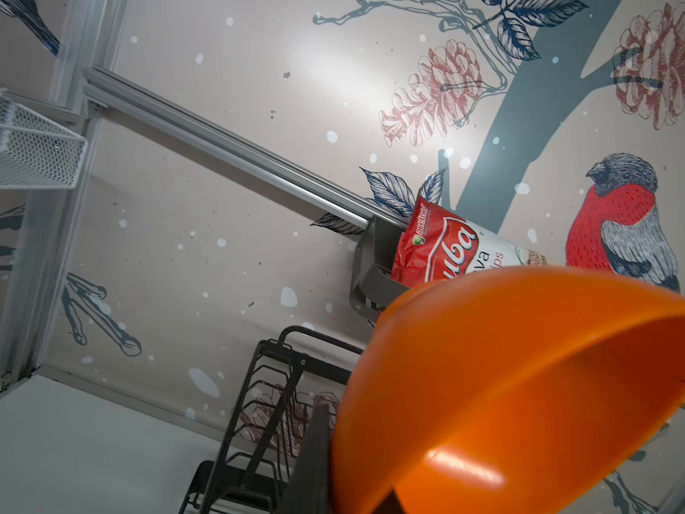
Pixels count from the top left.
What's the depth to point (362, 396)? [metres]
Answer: The depth is 0.070 m.
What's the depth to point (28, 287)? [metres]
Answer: The depth is 0.412 m.
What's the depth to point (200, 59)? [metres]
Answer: The depth is 0.388 m.
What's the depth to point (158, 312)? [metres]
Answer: The depth is 0.468 m.
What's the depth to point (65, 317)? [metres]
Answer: The depth is 0.456 m.
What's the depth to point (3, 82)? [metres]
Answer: The depth is 0.299 m.
